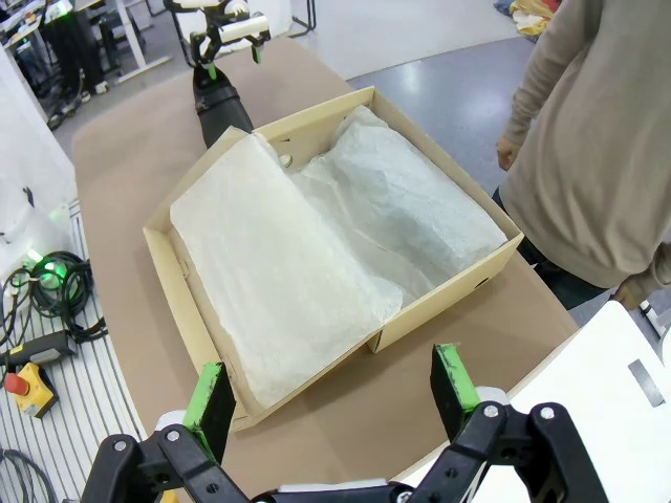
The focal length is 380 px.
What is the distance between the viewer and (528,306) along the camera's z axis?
1.515 ft

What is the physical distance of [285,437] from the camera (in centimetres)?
42.9

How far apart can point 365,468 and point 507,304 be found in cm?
27.7

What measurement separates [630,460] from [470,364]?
23.8cm

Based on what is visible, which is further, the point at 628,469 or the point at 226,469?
the point at 226,469

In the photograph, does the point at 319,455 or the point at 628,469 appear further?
the point at 319,455

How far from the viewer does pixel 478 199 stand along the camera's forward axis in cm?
45.7

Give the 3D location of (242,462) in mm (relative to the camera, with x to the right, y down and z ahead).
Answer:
(-106, 243, 417)

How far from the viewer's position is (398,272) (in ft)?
1.60

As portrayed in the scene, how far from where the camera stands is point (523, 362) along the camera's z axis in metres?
0.43

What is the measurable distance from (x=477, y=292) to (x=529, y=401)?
208 mm

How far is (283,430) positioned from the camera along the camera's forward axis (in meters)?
0.43

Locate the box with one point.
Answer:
(439,303)

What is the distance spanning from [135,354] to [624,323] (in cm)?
63.1

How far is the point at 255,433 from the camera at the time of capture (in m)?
0.43

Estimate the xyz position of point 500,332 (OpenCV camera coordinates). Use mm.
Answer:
(219, 89, 453)

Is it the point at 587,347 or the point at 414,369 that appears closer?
the point at 587,347

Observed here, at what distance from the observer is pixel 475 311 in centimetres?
47.2
